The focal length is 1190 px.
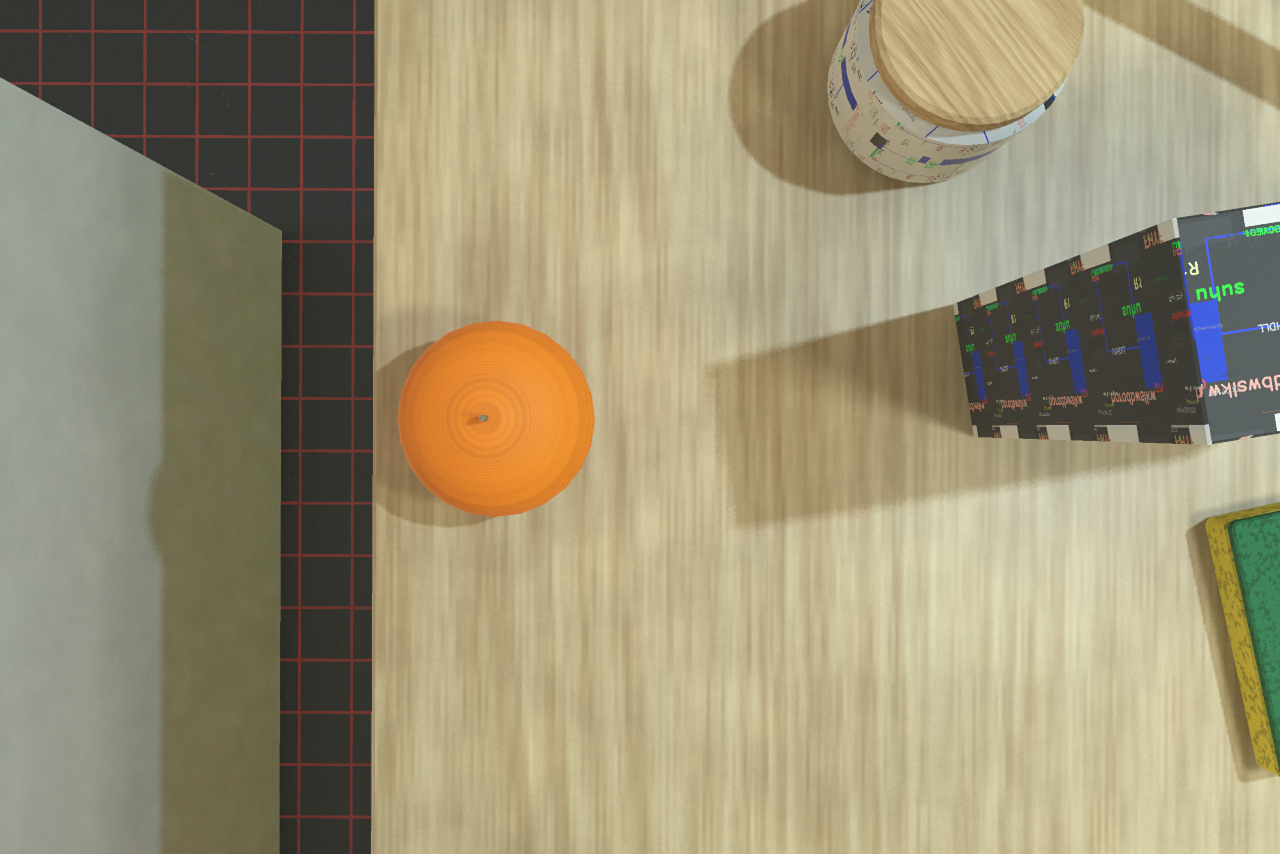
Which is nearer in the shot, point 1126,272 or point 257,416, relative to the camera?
point 1126,272

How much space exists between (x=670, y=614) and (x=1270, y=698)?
26.0 cm

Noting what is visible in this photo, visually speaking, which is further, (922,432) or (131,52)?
(131,52)

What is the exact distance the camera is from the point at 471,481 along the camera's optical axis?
0.467m

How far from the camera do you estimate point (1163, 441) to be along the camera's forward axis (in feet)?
1.117

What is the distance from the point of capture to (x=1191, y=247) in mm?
313

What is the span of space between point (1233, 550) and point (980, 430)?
118 millimetres

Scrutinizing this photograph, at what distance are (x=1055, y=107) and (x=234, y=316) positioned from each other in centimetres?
81.6

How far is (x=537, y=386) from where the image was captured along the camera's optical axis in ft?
1.527

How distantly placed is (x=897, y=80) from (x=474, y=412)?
20.2 cm

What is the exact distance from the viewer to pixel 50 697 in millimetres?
772

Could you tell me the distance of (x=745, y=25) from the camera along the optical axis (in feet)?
1.755

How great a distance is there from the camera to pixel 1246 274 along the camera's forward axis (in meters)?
0.313

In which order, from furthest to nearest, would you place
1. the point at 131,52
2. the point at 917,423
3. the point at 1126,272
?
the point at 131,52, the point at 917,423, the point at 1126,272

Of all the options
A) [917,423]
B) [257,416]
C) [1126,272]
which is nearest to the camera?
[1126,272]

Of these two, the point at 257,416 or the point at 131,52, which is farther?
the point at 131,52

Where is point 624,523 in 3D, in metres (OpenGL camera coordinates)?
(-0.007, -0.043, -0.535)

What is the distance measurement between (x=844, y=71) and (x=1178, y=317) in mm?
213

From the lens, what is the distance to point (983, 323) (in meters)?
0.493

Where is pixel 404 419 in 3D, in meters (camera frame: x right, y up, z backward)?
(-0.094, 0.003, -0.476)

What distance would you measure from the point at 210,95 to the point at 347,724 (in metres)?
0.686

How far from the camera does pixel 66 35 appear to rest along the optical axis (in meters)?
1.265

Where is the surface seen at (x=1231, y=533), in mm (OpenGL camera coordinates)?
(254, -46, -510)
